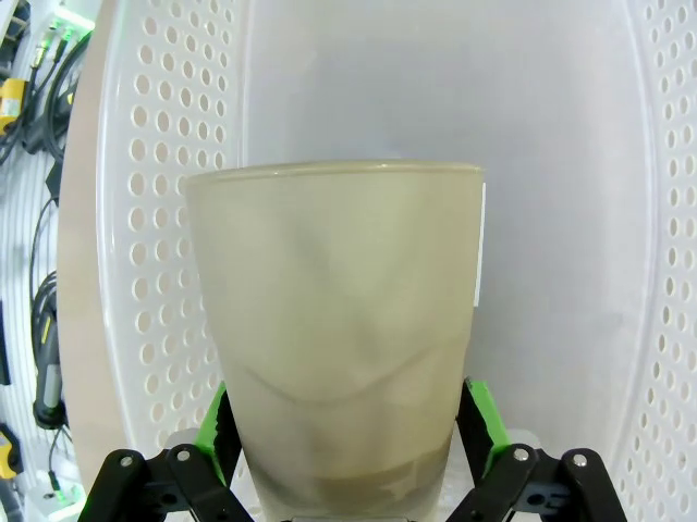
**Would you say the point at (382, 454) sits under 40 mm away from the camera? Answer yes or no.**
no

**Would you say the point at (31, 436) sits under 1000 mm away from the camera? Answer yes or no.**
yes

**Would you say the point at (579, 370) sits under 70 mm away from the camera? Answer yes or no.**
no

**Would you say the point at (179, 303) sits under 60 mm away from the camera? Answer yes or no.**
no

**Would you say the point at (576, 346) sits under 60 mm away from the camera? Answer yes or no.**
no

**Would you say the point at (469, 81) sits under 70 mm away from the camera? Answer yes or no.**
no

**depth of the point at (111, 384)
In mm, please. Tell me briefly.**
The distance from the camera to the point at (111, 384) is 226 mm.

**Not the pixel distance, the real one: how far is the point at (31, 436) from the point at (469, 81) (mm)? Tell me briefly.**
The distance from the point at (31, 436) to the point at (469, 81) is 779 mm.

